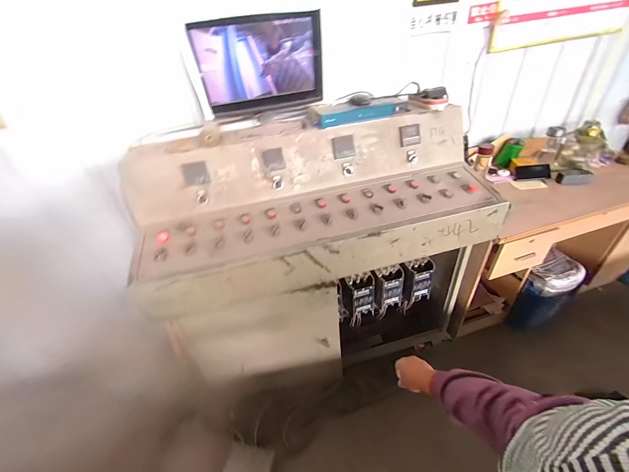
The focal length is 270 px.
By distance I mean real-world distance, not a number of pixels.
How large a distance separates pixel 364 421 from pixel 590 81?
6.928ft

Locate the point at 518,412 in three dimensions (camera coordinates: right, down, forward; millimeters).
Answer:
(244, 211, 326)

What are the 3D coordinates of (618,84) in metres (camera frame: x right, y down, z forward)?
(1.673, -0.836, 1.498)

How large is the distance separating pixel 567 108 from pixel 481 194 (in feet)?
3.458

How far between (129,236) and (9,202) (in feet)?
1.398

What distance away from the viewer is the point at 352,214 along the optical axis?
852 millimetres

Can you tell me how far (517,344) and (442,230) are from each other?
3.766ft

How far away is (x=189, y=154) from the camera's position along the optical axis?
0.897 meters

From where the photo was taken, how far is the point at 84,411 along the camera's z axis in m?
1.623

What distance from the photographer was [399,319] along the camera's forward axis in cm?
142.8

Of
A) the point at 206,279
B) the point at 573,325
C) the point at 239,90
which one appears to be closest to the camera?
the point at 206,279

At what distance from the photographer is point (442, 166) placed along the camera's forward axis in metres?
0.993

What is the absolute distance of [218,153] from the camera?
2.958 ft

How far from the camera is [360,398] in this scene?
1229 millimetres

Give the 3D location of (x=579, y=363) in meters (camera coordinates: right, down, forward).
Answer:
(1.414, 0.677, 1.451)

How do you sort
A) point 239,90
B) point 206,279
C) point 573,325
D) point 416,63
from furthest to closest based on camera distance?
1. point 573,325
2. point 416,63
3. point 239,90
4. point 206,279

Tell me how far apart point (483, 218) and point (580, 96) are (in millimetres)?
1244

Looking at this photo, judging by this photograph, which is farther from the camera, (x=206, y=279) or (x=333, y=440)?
(x=333, y=440)

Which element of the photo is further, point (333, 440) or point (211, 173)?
point (333, 440)

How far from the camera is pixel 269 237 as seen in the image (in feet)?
2.674

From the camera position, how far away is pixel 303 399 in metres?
1.272

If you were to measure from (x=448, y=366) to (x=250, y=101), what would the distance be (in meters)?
1.776
